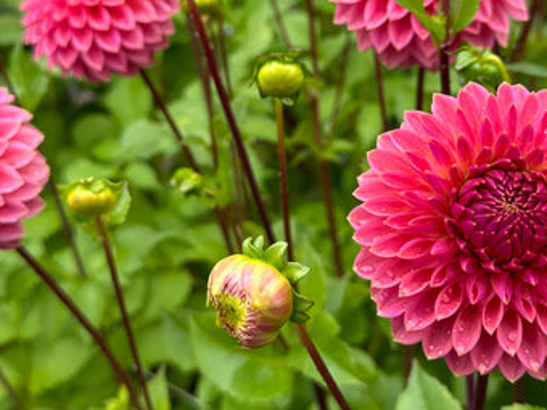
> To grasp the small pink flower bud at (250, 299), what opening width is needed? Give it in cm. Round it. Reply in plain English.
Around 3 centimetres, I'd say.
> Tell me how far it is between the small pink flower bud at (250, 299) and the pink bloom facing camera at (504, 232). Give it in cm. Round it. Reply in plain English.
I get 9 centimetres.
